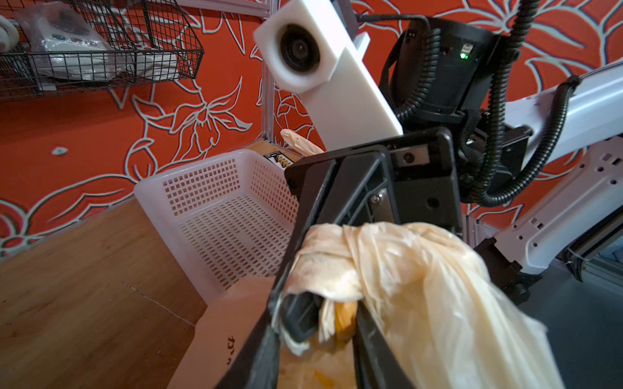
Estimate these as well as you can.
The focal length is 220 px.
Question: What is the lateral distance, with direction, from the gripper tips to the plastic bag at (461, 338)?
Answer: Right 45 mm

